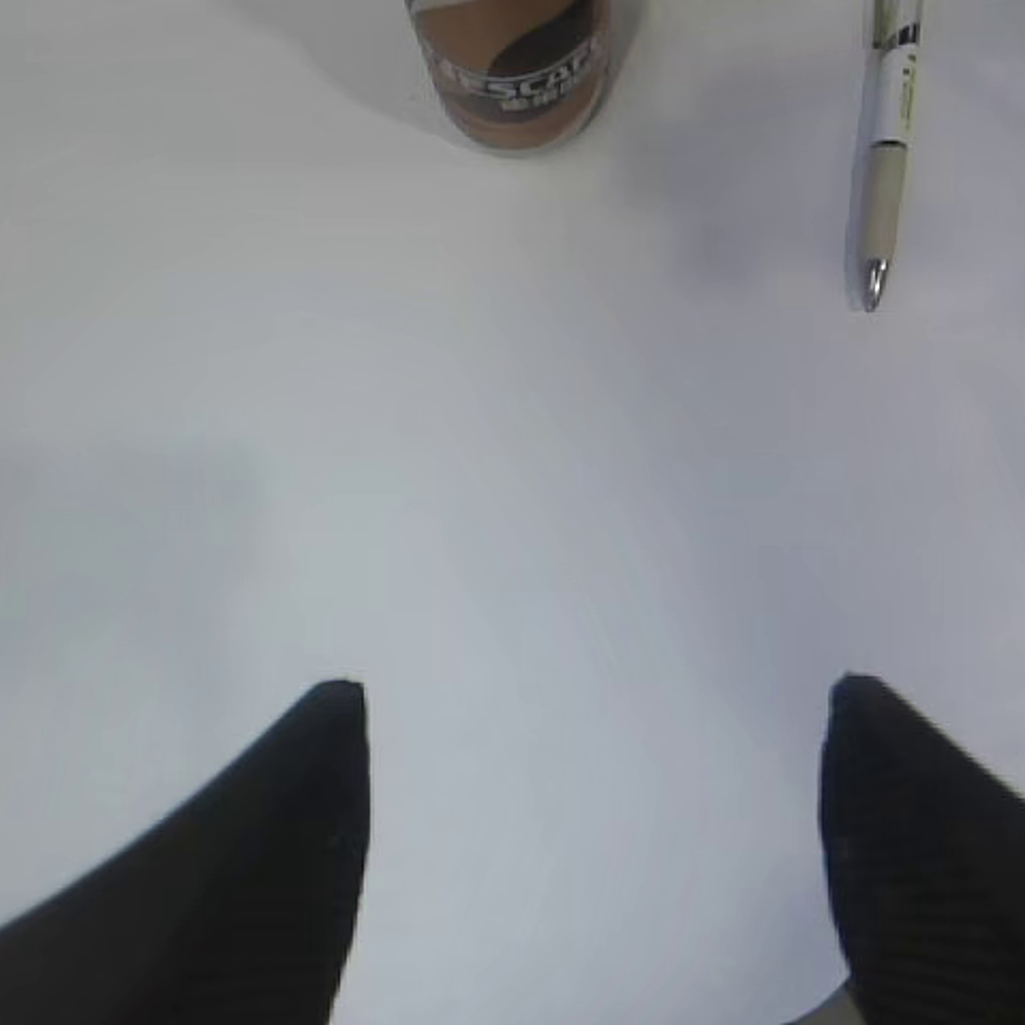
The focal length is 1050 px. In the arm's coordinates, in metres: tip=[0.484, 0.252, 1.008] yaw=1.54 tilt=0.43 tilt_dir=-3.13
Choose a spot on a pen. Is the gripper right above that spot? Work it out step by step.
Pen: at (880, 234)
Spot straight below the gripper: (599, 614)
Offset right in the image ~ 0.091 m
Offset up in the image ~ 0.125 m
Image right, in the arm's axes = (cos(yaw), sin(yaw)) = (cos(1.54), sin(1.54)) = (0.031, 1.000)
Image up, in the arm's axes = (-sin(yaw), cos(yaw)) = (-1.000, 0.031)
Move = offset right * image right + offset up * image up = 0.091 * (0.031, 1.000) + 0.125 * (-1.000, 0.031) = (-0.122, 0.095) m
New position = tip + move = (0.484, 0.252) + (-0.122, 0.095) = (0.362, 0.347) m
Length of the move = sqrt((-0.122)**2 + 0.095**2) = 0.155 m
Lined up (within 0.02 m)? 0.155 >= 0.02, so no
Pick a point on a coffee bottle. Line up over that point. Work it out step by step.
Coffee bottle: at (518, 63)
Spot straight below the gripper: (599, 614)
Offset right in the image ~ -0.023 m
Offset up in the image ~ 0.152 m
Image right, in the arm's axes = (cos(yaw), sin(yaw)) = (cos(1.54), sin(1.54)) = (0.031, 1.000)
Image up, in the arm's axes = (-sin(yaw), cos(yaw)) = (-1.000, 0.031)
Move = offset right * image right + offset up * image up = -0.023 * (0.031, 1.000) + 0.152 * (-1.000, 0.031) = (-0.153, -0.018) m
New position = tip + move = (0.484, 0.252) + (-0.153, -0.018) = (0.331, 0.234) m
Length of the move = sqrt((-0.153)**2 + (-0.018)**2) = 0.154 m
Already lined up (within 0.02 m)? 0.154 >= 0.02, so no
